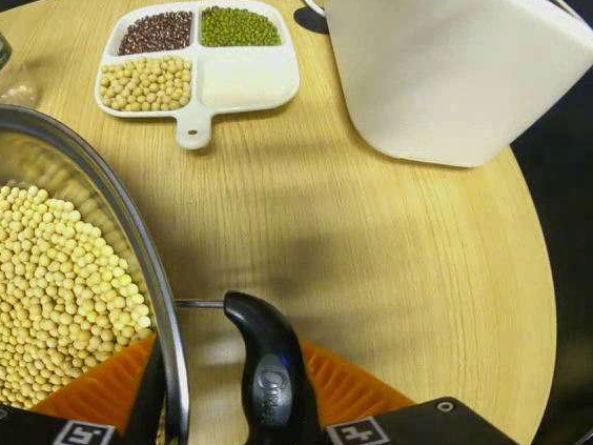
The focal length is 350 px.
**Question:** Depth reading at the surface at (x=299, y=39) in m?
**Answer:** 0.263

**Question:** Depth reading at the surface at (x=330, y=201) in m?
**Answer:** 0.207

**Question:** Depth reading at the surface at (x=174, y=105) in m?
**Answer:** 0.193

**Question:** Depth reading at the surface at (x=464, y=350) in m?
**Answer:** 0.189

